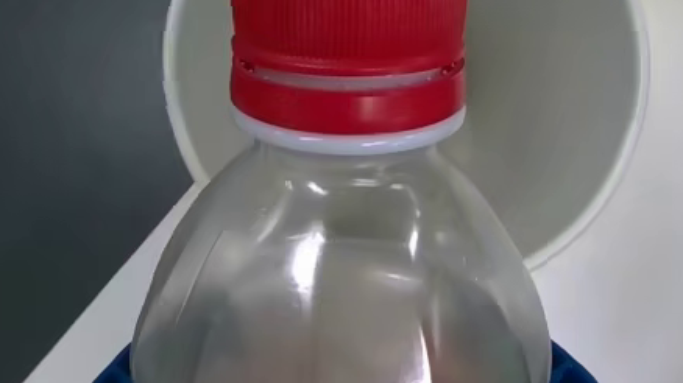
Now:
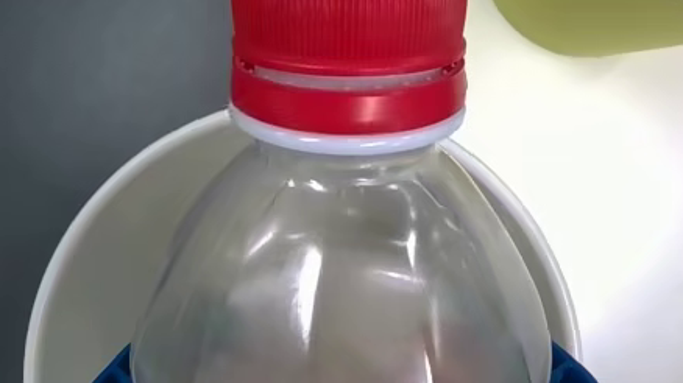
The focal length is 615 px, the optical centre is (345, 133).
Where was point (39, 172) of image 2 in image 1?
[74, 130]
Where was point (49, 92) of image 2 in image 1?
[90, 55]
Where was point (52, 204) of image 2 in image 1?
[83, 163]
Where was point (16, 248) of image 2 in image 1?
[44, 203]
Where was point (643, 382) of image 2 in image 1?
[676, 255]
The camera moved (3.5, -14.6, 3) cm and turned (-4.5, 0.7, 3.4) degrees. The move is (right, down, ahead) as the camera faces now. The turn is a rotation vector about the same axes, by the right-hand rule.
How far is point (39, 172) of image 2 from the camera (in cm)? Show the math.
Same point in image 1: (74, 130)
Lens distortion: small
Without the rotation = (74, 130) rotated by (4.5, -0.7, -3.4) degrees = (63, 98)
Shift in y = 98 - 172 = -74 px
Pixels from centre = 98 - 133 = -35 px
Depth = (focal length · move down - pixels from centre · move ahead) / shift = (615 · (-14.6) - (-35) · 3) / (-74) = (-8979 - (-105)) / (-74) = -8874 / (-74) = 119.9 cm
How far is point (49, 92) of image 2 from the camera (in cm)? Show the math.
Same point in image 1: (90, 55)
Lens distortion: small
Without the rotation = (90, 55) rotated by (4.5, -0.7, -3.4) degrees = (72, 21)
Shift in y = 21 - 92 = -71 px
Pixels from centre = 21 - 133 = -112 px
Depth = (focal length · move down - pixels from centre · move ahead) / shift = (615 · (-14.6) - (-112) · 3) / (-71) = (-8979 - (-336)) / (-71) = -8643 / (-71) = 121.7 cm
